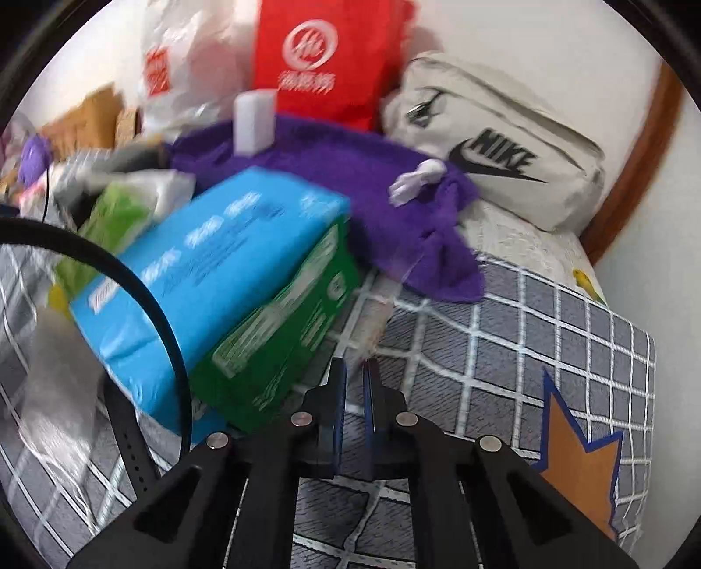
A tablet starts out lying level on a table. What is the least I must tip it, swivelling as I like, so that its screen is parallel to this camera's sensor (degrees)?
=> 43
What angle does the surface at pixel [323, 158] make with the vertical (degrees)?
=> 87
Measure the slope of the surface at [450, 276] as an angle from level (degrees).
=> 55
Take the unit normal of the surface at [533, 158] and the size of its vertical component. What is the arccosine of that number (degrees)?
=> 68
